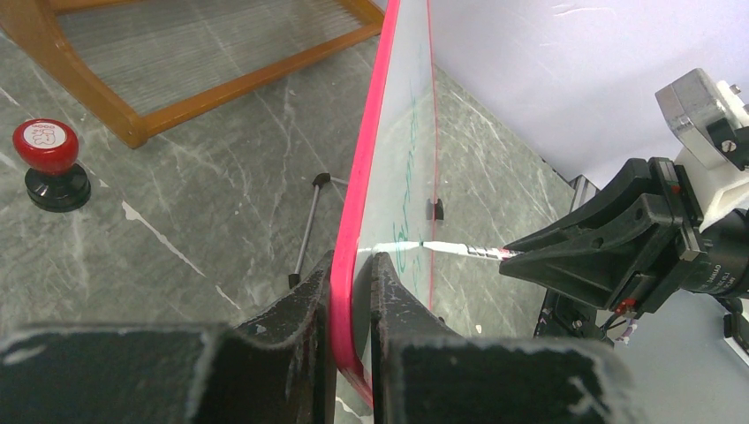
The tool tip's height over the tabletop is 8.6 in.
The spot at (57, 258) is 0.0 in above the tabletop.
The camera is 13.4 in above the tabletop.
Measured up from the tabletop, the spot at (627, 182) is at 9.6 in.
